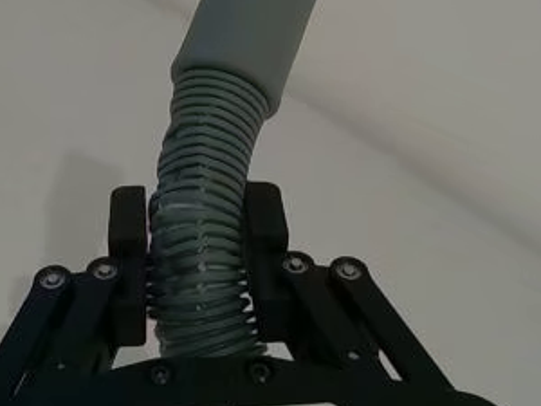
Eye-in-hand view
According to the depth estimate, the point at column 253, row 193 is 16.4 cm from the camera.
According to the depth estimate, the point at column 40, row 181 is 33.2 cm from the camera.
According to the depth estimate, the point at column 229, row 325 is 15.4 cm from the camera.
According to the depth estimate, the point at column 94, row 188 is 34.9 cm from the camera.
